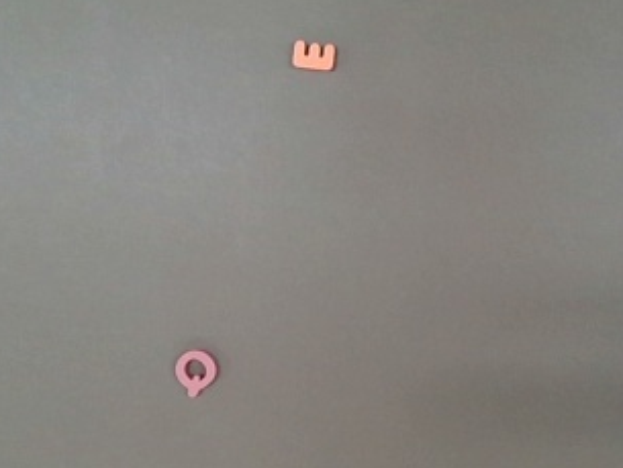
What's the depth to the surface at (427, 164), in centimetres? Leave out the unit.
63.1
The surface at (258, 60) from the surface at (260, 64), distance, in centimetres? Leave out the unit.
0.4
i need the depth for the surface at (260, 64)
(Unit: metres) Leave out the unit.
0.636
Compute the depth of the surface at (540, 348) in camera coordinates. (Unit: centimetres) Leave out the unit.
63.3
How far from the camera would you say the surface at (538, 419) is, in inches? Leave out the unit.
25.0
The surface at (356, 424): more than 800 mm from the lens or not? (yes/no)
no
